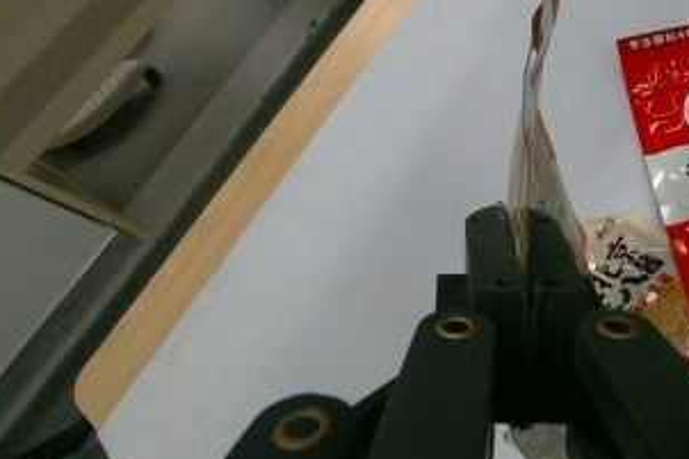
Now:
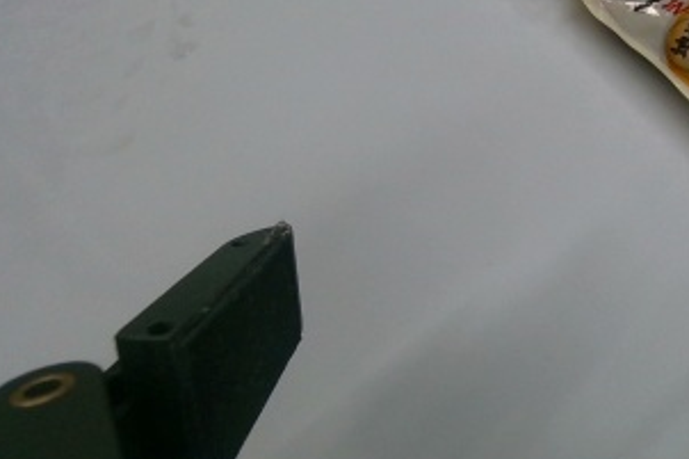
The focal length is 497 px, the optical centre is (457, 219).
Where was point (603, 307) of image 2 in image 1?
out of view
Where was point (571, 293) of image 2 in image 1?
out of view
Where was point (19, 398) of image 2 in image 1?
on the gripper
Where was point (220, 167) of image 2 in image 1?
out of view
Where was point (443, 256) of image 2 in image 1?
out of view
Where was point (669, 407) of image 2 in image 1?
out of view
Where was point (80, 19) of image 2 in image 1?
[246, 417]
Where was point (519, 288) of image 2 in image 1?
out of view
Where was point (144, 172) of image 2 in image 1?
out of view
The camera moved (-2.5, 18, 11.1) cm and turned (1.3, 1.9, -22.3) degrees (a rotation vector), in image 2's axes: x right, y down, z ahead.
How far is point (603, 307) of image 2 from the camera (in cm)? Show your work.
Same point in image 1: out of view, so can't triangulate
Depth ≈ 14.1 cm
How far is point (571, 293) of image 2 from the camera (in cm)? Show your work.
Same point in image 1: out of view, so can't triangulate
Depth ≈ 14.4 cm
